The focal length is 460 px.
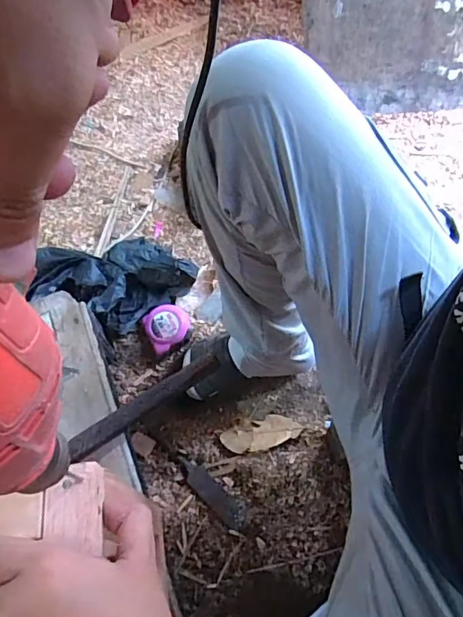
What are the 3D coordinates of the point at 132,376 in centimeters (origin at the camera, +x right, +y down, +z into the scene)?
(-17.2, 11.9, 84.1)

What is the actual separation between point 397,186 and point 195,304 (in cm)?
54.5

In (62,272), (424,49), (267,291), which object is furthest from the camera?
(424,49)

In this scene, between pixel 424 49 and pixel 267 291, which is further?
pixel 424 49

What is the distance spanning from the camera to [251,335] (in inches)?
26.43

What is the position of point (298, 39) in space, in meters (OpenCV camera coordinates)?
(0.190, -0.756, 1.236)

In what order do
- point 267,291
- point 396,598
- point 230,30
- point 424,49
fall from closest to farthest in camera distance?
point 396,598, point 267,291, point 424,49, point 230,30

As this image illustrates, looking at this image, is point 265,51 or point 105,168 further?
point 105,168

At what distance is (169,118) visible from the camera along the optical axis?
1.165 metres

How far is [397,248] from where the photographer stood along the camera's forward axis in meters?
0.408

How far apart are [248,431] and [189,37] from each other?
1.046 meters

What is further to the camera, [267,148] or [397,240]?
[397,240]

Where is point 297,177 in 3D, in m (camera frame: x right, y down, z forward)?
(0.057, -0.112, 0.381)

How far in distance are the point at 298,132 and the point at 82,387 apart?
0.481m

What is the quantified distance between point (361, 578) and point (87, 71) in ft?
1.427

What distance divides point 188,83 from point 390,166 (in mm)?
983

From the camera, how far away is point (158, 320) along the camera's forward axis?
834 mm

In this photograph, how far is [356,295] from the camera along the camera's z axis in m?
0.427

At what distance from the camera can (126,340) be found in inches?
33.94

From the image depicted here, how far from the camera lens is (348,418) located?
512mm

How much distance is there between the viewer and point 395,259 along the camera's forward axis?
1.347 feet

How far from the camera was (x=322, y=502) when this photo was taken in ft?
2.269

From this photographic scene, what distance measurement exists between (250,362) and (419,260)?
0.360 m
